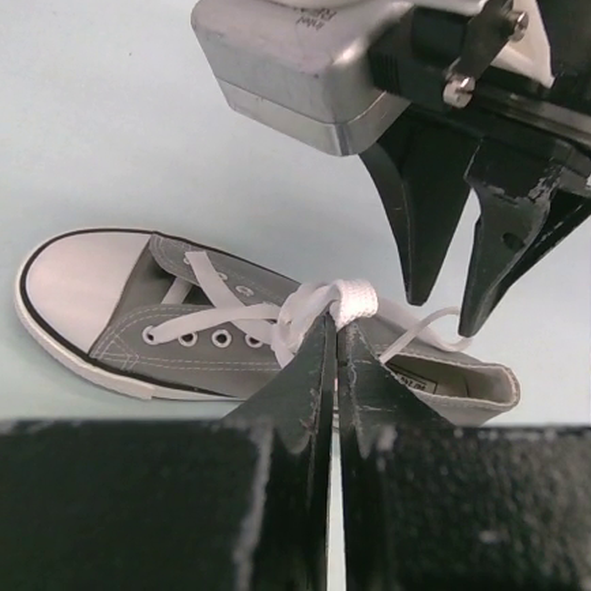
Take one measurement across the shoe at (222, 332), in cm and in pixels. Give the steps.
Real span ≈ 24.6 cm
Edge pixels: (17, 284), (517, 402)
Span in pixels = √((517 − 17)² + (402 − 284)²) = 514 px
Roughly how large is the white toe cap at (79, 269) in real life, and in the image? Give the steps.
Real span ≈ 5.5 cm
Edge pixels: (50, 327), (99, 231)
Span in pixels = √((99 − 50)² + (327 − 231)²) = 108 px
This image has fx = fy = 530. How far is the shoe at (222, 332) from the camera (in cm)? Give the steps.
Distance from the camera = focal length × real span / span in pixels = 530 × 24.6 / 514 = 25.4 cm
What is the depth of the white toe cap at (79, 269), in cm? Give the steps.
Distance from the camera = focal length × real span / span in pixels = 530 × 5.5 / 108 = 27.0 cm
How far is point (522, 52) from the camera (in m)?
0.130
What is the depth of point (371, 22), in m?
0.092
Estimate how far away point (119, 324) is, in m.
0.252
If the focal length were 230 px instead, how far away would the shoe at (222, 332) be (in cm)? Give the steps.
Distance from the camera = focal length × real span / span in pixels = 230 × 24.6 / 514 = 11.0 cm
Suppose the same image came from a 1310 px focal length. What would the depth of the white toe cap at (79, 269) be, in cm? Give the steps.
Distance from the camera = focal length × real span / span in pixels = 1310 × 5.5 / 108 = 66.7 cm
